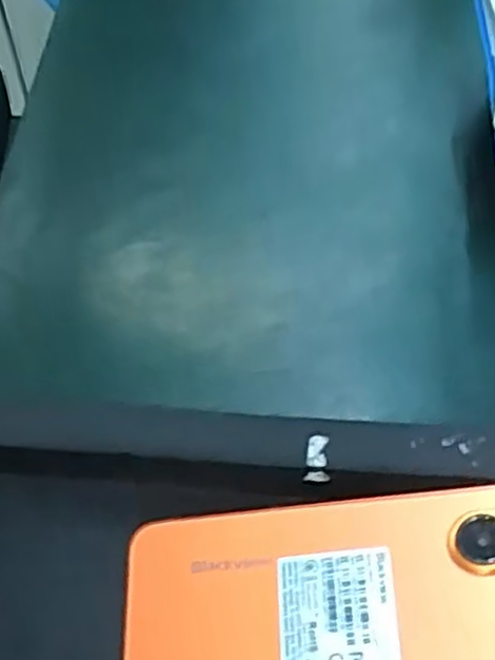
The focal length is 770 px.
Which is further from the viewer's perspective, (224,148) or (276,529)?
(224,148)

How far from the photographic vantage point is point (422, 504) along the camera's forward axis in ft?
0.767

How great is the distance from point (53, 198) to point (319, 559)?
227 millimetres

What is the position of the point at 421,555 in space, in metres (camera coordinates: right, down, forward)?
(0.054, 0.068, 0.223)

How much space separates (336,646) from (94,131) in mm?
274

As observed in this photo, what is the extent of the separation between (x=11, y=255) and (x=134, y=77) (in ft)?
0.358

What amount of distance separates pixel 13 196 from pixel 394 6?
230 mm

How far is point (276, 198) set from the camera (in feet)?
1.229

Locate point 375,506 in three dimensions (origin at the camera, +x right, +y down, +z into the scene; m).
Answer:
(0.041, 0.056, 0.236)

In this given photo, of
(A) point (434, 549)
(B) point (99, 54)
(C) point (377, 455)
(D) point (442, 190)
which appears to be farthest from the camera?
(B) point (99, 54)

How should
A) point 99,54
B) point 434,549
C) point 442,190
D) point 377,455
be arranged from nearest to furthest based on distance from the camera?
point 434,549
point 377,455
point 442,190
point 99,54

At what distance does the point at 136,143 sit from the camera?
39.1cm

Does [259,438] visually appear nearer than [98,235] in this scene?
Yes

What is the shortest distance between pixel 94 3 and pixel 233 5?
0.230 feet

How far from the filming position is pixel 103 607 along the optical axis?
24.2cm

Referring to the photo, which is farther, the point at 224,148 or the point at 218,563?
the point at 224,148

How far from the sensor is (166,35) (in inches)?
16.31

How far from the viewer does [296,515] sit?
241 millimetres

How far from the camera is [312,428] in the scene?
0.841 ft

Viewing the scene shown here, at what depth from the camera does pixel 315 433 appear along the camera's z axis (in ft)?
0.836

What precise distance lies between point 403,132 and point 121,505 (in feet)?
0.786

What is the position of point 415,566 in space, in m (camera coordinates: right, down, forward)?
(0.051, 0.072, 0.222)

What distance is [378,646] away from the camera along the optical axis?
8.20 inches
